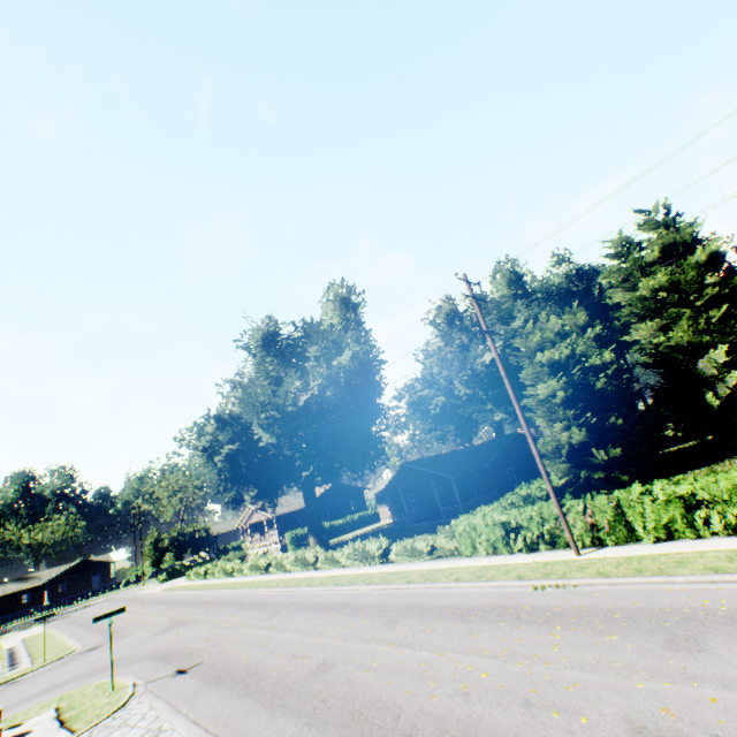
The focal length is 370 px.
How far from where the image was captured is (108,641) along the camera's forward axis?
21.9 metres

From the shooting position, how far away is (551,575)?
12.0 m

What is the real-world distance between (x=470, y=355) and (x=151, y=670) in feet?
124

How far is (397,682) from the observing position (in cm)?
833

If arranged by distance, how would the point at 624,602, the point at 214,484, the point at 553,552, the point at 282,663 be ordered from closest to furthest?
1. the point at 624,602
2. the point at 282,663
3. the point at 553,552
4. the point at 214,484

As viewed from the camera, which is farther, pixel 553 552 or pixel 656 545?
pixel 553 552

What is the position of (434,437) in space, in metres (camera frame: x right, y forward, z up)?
(9.98, 55.56, -10.33)

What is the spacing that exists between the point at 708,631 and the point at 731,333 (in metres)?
39.3

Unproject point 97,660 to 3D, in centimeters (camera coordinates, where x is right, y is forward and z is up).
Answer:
(-1343, 1825, -1446)

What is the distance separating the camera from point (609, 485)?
26.6m

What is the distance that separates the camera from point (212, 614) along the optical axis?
2139 centimetres

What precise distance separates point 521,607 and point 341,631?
6088mm

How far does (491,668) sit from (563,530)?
791cm

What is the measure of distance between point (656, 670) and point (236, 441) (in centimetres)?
2961

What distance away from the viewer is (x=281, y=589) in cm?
2264

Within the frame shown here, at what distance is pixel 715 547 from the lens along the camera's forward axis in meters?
10.5

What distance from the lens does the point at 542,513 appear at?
14844 millimetres

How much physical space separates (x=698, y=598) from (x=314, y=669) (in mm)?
9664

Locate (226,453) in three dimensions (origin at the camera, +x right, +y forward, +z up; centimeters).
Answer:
(-1188, 3078, -707)

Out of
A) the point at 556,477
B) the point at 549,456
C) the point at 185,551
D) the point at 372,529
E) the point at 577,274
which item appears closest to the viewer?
the point at 556,477

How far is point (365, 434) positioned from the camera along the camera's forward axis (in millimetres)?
29406

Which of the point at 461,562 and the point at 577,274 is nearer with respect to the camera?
the point at 461,562

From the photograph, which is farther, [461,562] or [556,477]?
[556,477]
